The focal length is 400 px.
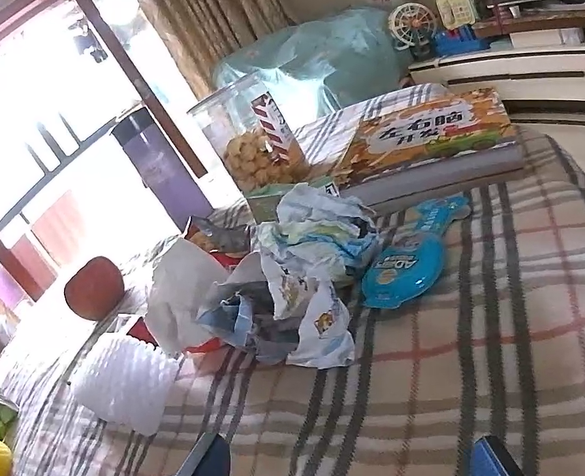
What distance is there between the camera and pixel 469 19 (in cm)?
157.7

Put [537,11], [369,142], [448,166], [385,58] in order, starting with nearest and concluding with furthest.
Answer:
1. [448,166]
2. [369,142]
3. [537,11]
4. [385,58]

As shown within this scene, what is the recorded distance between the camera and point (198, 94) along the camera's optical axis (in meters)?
2.454

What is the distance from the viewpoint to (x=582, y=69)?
45.97 inches

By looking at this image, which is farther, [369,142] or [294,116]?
[294,116]

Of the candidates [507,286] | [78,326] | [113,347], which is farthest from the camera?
[78,326]

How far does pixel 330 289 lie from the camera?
7.13 inches

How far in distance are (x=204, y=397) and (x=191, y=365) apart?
0.042m

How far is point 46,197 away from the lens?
128.37 inches

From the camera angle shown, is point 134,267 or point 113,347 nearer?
point 113,347

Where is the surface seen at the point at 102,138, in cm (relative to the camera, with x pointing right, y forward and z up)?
(-182.5, 350.5, 103.2)

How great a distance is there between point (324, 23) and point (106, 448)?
2.337 meters

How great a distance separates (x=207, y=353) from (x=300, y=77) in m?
1.884

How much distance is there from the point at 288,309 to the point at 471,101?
0.315 metres

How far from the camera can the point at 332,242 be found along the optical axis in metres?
0.237

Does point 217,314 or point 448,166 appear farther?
point 448,166

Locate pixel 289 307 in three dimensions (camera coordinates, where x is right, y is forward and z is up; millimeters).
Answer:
(-1, 173, -30)

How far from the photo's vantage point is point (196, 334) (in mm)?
216

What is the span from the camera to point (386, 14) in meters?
1.917

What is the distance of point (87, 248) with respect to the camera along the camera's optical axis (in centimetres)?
345.4

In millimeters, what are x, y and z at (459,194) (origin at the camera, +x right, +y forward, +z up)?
(117, 270, 35)

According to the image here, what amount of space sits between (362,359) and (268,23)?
115.61 inches

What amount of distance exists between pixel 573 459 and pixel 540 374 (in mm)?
40
